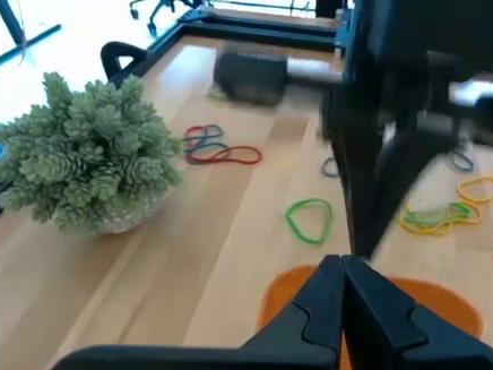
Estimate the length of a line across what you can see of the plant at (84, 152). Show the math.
Physical size ≈ 12.8 cm
Endpoints: (80, 231), (89, 83)
Size in pixels = √((89 - 80)² + (231 - 83)²) = 148 px
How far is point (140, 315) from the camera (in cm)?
31.2
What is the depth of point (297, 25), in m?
0.743
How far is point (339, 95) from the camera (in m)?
0.185
